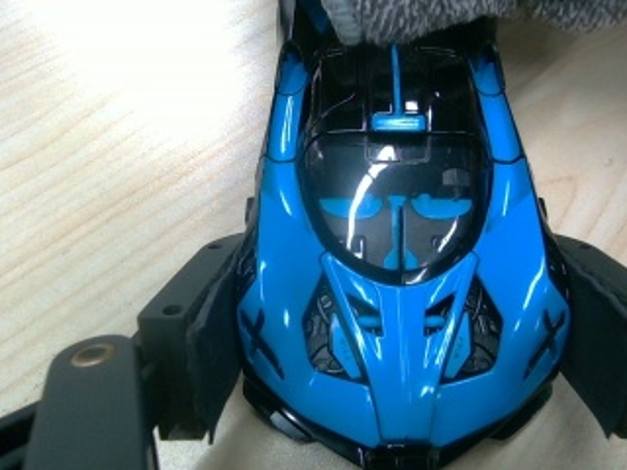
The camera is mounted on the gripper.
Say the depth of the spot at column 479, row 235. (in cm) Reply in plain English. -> In camera coordinates, the spot at column 479, row 235 has a depth of 7.4 cm.
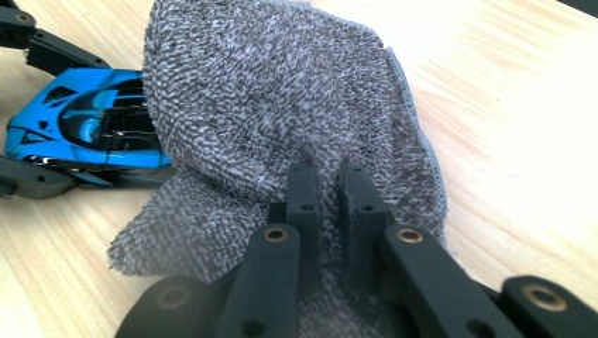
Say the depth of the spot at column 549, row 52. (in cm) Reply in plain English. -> In camera coordinates, the spot at column 549, row 52 has a depth of 22.3 cm.
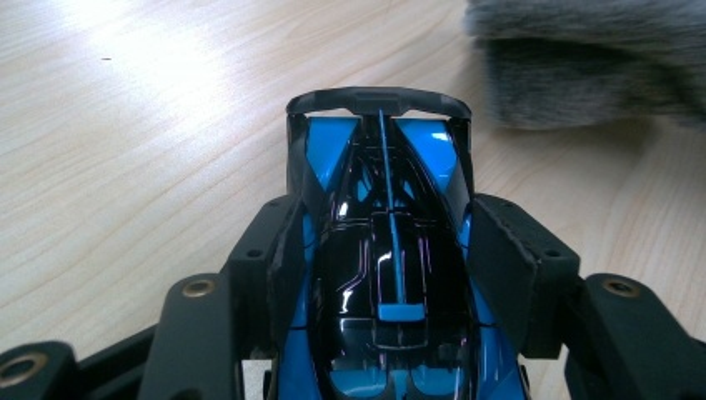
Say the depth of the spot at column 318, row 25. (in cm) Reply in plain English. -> In camera coordinates, the spot at column 318, row 25 has a depth of 22.6 cm.
